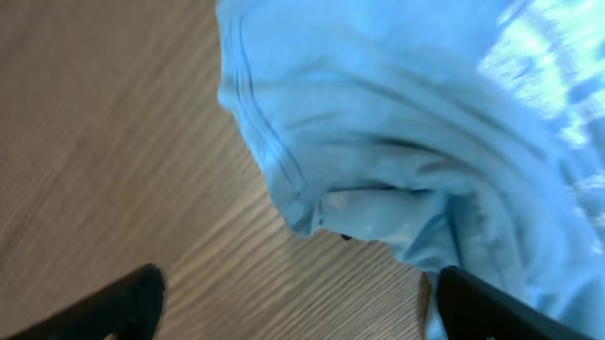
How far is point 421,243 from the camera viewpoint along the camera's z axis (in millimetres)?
189

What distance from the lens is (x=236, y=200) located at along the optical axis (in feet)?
0.71

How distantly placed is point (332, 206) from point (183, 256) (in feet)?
0.42

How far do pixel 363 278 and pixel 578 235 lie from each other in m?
0.13

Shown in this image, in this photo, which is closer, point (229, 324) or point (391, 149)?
point (391, 149)

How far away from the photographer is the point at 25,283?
25.8 cm

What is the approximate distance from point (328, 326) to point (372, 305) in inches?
1.43

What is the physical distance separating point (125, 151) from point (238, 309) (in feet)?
0.47

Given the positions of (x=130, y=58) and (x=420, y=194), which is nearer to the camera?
(x=420, y=194)

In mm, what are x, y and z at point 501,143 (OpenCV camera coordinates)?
(117, -15, 177)

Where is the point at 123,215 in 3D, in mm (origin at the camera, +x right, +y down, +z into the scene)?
(-135, 36, 234)

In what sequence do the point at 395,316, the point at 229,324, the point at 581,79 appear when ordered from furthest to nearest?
the point at 229,324 → the point at 395,316 → the point at 581,79

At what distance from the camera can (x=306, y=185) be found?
18.2cm

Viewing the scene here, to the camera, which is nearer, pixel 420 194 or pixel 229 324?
pixel 420 194

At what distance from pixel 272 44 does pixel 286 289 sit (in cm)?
16.8

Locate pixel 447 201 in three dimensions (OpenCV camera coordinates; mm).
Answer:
(89, 20, 184)

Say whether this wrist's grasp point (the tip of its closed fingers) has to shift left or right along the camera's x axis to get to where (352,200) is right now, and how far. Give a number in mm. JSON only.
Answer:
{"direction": "right", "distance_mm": 30}

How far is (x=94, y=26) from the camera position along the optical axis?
0.705 feet

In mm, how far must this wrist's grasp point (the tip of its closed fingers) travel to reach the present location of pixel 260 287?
142

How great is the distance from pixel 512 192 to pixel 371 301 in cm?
11.4

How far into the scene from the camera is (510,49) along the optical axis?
0.17 meters

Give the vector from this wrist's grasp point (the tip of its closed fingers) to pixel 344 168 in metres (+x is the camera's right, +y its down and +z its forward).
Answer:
(0.026, -0.035, 0.085)

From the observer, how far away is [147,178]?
0.740 feet

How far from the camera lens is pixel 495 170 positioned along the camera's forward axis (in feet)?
0.57

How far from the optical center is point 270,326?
0.747 ft

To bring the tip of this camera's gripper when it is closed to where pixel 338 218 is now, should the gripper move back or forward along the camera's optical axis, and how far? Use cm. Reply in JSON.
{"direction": "forward", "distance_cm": 7.9}

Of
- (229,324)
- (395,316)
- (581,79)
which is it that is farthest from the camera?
(229,324)
